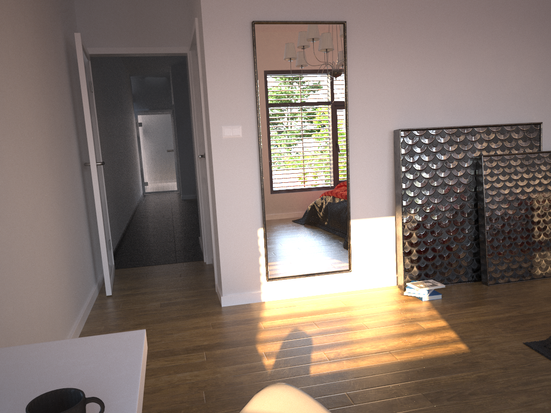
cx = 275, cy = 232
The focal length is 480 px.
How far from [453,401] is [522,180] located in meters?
2.29

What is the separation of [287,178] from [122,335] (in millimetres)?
2484

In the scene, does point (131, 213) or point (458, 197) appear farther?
point (131, 213)

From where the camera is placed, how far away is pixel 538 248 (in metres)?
3.82

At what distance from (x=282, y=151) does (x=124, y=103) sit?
643cm

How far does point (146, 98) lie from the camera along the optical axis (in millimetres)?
11972

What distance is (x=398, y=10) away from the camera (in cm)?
349

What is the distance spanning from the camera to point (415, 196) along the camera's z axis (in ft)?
12.0

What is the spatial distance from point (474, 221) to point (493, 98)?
0.98m

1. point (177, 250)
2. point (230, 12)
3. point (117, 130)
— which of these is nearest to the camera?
point (230, 12)

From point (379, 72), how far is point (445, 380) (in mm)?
2260

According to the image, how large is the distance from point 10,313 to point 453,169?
3136mm

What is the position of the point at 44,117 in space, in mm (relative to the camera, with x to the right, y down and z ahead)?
(-1374, -686, 2834)

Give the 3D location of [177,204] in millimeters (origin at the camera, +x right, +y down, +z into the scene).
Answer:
(-2050, -587, 9946)

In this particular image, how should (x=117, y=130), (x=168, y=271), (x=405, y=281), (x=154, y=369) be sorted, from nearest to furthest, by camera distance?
(x=154, y=369), (x=405, y=281), (x=168, y=271), (x=117, y=130)

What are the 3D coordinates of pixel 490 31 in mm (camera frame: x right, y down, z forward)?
(1660, -1551, 3679)

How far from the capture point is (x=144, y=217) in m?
8.34

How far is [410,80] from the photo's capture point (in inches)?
142

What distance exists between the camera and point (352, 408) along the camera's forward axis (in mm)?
2143

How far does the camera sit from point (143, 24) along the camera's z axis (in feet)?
14.6

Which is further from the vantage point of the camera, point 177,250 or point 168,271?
point 177,250

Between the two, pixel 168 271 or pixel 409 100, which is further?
pixel 168 271

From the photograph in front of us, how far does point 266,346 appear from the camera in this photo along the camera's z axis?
112 inches
